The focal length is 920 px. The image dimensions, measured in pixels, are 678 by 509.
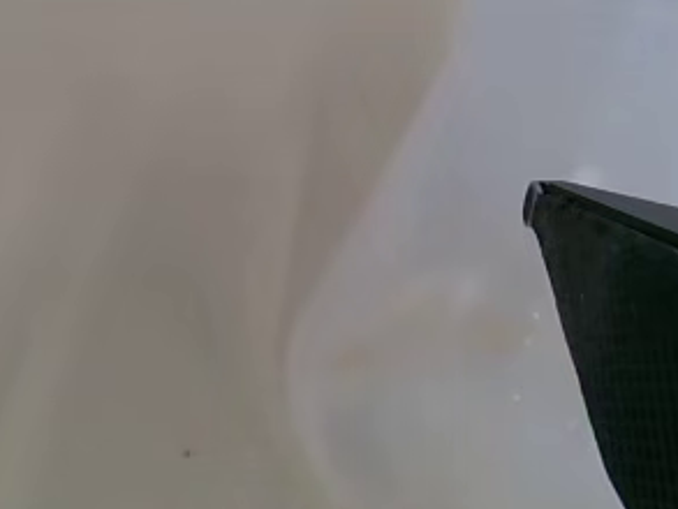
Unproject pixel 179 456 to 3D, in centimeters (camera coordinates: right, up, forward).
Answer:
(-3.4, -4.3, 19.5)

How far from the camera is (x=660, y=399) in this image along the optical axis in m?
0.083

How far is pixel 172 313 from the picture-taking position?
223 millimetres

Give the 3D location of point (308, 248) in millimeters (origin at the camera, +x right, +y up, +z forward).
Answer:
(-8, 2, 242)

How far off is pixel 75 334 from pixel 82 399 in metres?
0.020

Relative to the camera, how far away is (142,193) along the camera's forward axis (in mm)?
256

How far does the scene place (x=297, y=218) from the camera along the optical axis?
0.251 metres

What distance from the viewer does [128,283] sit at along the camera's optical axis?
0.229 meters

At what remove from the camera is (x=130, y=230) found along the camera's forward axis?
244mm

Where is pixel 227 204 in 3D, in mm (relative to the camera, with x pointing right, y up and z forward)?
(-31, 14, 254)

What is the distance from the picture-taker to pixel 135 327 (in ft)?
0.717

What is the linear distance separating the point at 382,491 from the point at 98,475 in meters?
0.058

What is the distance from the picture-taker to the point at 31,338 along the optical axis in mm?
212

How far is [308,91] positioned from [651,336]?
22.4cm

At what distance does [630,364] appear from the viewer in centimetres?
8.7

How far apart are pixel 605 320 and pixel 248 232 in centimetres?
16.2
